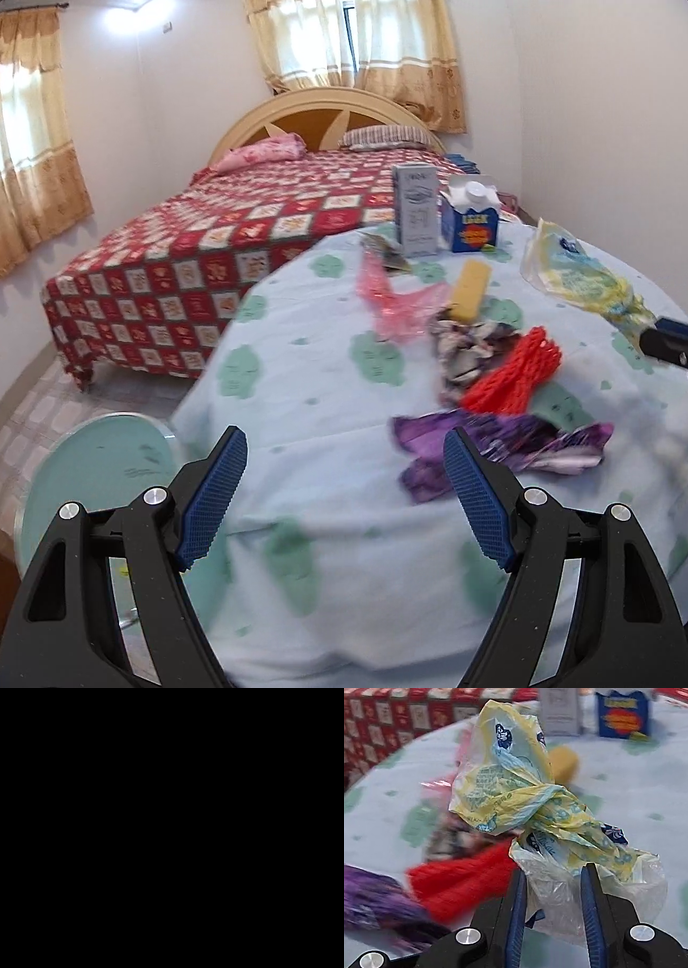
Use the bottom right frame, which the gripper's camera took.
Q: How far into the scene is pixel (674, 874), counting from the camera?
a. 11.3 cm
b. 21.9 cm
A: b
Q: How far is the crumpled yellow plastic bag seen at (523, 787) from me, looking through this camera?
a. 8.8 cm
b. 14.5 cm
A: b
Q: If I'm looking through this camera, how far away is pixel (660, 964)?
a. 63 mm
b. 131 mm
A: a
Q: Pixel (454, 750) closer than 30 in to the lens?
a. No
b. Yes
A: b
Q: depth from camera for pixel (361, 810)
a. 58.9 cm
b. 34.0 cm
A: b
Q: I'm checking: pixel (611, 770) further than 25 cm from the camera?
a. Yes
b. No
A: a
